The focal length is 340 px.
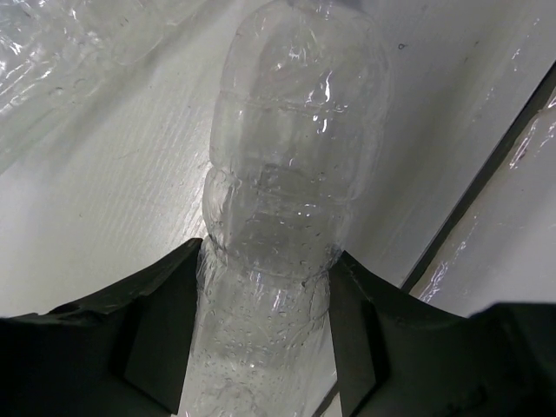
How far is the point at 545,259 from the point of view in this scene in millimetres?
166

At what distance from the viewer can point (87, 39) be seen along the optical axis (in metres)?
0.154

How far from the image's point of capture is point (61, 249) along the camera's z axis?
182mm

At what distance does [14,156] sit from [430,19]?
208mm

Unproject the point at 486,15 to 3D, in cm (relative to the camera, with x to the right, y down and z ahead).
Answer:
(8.9, -8.4, 14.4)

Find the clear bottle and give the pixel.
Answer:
[294, 156]

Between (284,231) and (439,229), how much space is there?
85 millimetres

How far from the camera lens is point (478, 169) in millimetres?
160

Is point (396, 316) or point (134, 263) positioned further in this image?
point (134, 263)

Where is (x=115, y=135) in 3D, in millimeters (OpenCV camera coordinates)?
(-79, -37, 165)

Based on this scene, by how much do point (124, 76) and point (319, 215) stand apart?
0.111m

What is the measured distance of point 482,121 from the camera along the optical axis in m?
0.155

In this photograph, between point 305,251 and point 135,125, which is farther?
point 135,125

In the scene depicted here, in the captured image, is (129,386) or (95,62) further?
(95,62)

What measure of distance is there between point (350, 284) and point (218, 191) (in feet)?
0.223

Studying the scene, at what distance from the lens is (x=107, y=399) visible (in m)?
0.071

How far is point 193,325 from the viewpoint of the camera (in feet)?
0.441

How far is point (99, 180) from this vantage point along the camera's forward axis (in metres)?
0.171
